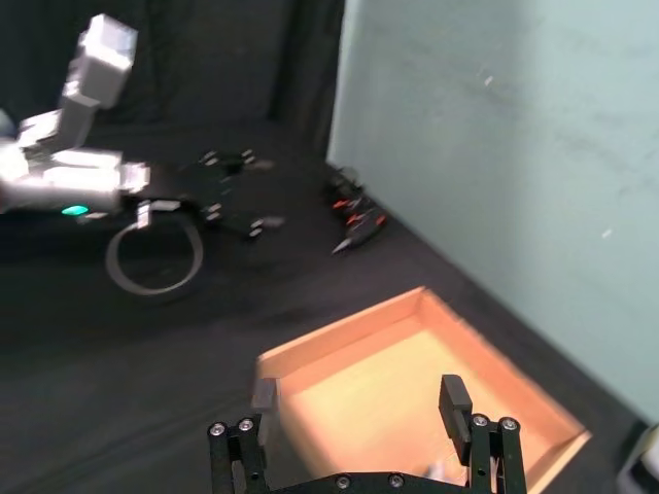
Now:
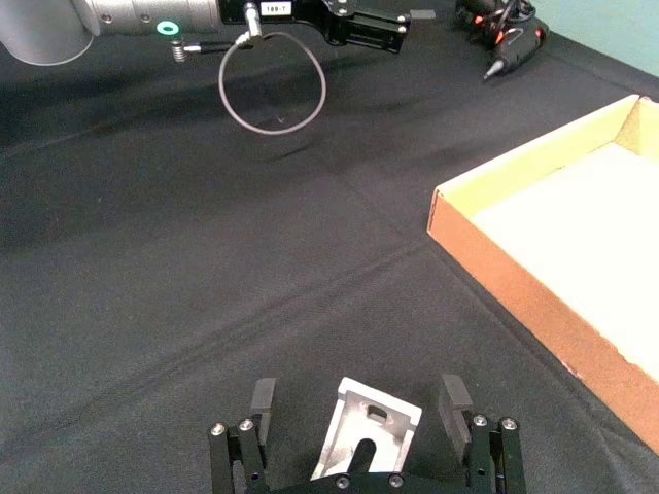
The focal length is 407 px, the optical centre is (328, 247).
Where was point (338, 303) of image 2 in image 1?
[172, 442]
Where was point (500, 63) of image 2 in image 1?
[348, 241]
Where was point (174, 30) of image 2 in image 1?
[78, 212]
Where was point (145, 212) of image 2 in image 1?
[23, 348]
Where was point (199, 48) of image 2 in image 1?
[100, 215]
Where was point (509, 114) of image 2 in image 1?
[346, 284]
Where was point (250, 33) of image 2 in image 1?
[142, 223]
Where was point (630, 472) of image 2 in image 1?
out of view
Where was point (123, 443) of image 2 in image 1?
out of view
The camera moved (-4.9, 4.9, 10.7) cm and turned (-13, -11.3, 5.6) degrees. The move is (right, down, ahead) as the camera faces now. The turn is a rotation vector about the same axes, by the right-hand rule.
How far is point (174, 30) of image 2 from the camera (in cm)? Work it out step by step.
Match in image 1: (78, 212)
Lens distortion: small
Without the rotation = (78, 212) rotated by (13, 11.3, -5.6) degrees = (165, 143)
Parallax in y = 143 - 30 = 113 px
Pixels from centre = 143 - 247 = -104 px
Depth = (focal length · move down - pixels from centre · move ahead) / parallax = (407 · 4.9 - (-104) · 10.7) / 113 = (1994.3 - (-1112.8)) / 113 = 3107.1 / 113 = 27.5 cm
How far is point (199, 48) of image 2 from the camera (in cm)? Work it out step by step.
Match in image 1: (100, 215)
Lens distortion: small
Without the rotation = (100, 215) rotated by (13, 11.3, -5.6) degrees = (184, 144)
Parallax in y = 144 - 48 = 96 px
Pixels from centre = 144 - 247 = -103 px
Depth = (focal length · move down - pixels from centre · move ahead) / parallax = (407 · 4.9 - (-103) · 10.7) / 96 = (1994.3 - (-1102.1)) / 96 = 3096.4 / 96 = 32.3 cm
